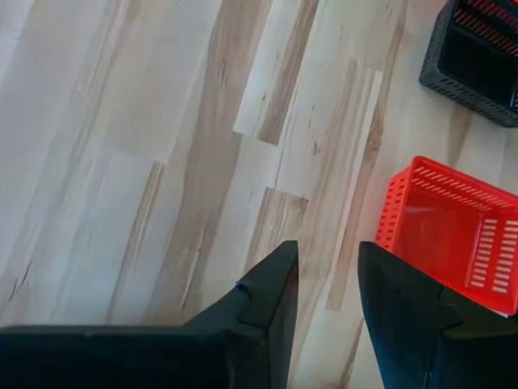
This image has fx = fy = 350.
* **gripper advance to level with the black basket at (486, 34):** 36 cm.
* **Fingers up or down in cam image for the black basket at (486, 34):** Up.
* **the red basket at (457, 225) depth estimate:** 39 cm.
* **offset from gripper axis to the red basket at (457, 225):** 16 cm to the right; 11 cm down.
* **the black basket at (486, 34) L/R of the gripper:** Right.
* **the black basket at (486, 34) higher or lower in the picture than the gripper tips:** Higher.
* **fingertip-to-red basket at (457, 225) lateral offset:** 16 cm to the right.
